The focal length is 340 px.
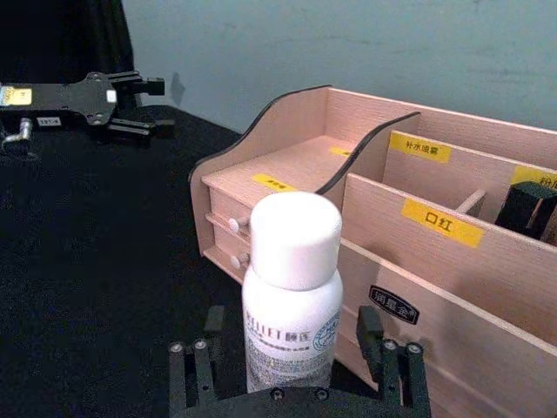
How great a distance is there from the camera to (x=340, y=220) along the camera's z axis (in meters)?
0.130

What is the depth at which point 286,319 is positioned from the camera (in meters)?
0.134

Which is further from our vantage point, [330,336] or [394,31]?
[394,31]

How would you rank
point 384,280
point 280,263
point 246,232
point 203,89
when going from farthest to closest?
point 203,89
point 246,232
point 384,280
point 280,263

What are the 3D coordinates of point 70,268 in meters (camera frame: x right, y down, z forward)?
(-0.196, 0.057, 0.323)

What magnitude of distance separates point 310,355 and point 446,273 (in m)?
0.130

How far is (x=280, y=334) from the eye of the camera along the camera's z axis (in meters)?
0.138

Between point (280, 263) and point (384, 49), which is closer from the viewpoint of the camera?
point (280, 263)

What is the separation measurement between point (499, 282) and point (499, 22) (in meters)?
0.255

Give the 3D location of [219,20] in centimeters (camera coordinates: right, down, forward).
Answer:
(-10.0, -33.2, 59.9)

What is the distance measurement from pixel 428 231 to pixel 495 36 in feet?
0.748

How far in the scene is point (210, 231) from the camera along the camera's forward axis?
32.8cm

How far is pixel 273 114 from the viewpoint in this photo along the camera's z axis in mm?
334

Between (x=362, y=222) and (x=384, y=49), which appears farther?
(x=384, y=49)

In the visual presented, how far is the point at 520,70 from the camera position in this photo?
0.317 meters

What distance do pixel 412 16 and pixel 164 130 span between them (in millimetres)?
291

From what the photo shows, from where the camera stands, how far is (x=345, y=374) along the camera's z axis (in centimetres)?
23.2

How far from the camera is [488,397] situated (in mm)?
172

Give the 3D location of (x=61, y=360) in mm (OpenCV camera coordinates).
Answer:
(-152, 107, 240)

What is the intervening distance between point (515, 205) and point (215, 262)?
24.0cm

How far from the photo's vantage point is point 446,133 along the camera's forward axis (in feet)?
0.993

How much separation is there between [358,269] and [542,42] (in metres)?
0.276

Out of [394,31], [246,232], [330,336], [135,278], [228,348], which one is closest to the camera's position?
[330,336]
